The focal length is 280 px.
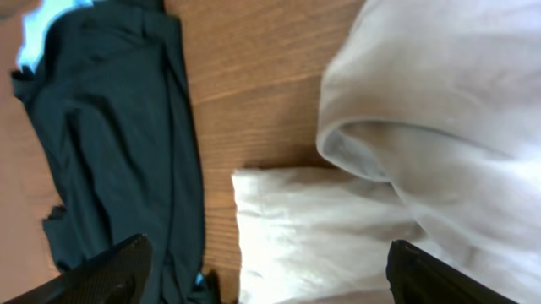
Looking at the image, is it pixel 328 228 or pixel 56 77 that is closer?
pixel 328 228

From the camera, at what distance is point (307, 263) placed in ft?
0.78

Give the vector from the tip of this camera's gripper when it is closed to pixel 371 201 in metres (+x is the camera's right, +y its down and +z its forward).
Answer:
(0.073, 0.002, 0.105)

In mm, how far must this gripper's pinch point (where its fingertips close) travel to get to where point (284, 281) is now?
177

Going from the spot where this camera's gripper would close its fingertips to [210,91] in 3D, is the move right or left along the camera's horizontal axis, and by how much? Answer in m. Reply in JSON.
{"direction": "left", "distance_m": 0.054}

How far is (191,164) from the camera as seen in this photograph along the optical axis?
10.56 inches

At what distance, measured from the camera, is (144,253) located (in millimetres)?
93

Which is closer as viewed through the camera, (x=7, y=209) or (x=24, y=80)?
(x=24, y=80)

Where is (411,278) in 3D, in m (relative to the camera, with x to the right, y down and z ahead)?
(0.041, 0.037, 0.080)

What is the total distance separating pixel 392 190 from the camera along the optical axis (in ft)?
0.63

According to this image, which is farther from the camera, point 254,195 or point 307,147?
point 254,195

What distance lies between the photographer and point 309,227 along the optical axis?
229mm

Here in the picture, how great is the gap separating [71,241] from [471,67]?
1.447ft

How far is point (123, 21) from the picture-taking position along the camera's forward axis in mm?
255

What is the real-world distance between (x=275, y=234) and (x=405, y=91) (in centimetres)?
15.5

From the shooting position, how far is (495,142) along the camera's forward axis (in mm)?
152

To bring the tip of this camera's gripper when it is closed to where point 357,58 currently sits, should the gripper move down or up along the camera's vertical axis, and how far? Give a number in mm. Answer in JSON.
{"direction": "up", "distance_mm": 94}

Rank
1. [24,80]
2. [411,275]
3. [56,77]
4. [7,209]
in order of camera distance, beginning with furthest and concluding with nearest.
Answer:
[7,209], [24,80], [56,77], [411,275]

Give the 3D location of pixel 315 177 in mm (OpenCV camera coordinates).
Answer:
(34, 20, 217)

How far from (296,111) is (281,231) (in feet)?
0.34

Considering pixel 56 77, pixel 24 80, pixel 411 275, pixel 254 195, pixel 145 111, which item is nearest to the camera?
pixel 411 275

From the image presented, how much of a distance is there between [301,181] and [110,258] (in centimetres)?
16.5

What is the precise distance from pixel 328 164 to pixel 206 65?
0.14m

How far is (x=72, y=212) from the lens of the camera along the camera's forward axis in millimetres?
327

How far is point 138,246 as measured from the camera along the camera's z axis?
8.7cm

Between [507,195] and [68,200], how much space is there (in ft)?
1.41

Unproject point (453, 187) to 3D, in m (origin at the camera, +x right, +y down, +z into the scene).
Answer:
(0.107, 0.020, 0.161)
